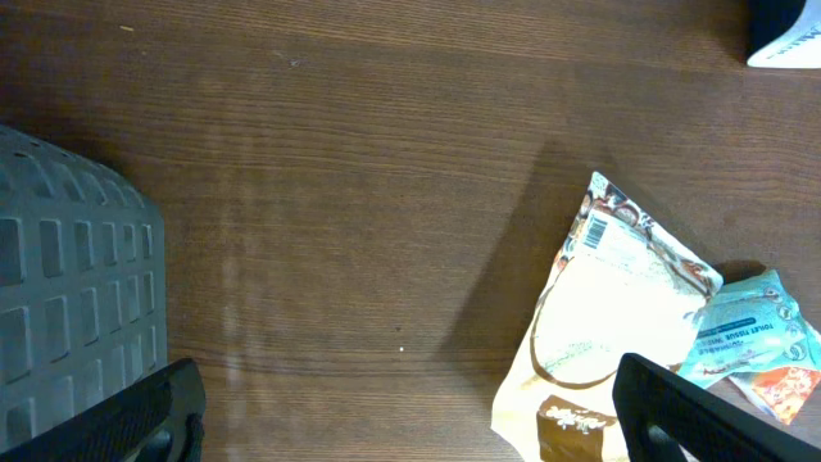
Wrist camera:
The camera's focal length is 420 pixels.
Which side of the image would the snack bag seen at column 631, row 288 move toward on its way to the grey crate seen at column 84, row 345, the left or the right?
left

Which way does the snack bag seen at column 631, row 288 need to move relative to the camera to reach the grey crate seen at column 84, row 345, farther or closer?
closer

